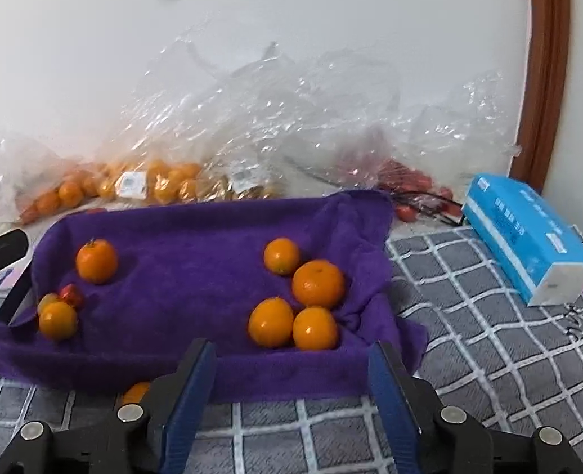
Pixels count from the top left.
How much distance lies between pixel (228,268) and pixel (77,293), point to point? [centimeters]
around 14.6 cm
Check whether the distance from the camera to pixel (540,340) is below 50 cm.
yes
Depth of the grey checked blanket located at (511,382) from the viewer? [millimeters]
around 197 mm
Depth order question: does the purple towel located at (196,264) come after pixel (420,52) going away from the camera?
no
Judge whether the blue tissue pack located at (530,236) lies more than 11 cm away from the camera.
yes
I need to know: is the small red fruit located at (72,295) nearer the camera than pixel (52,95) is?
yes
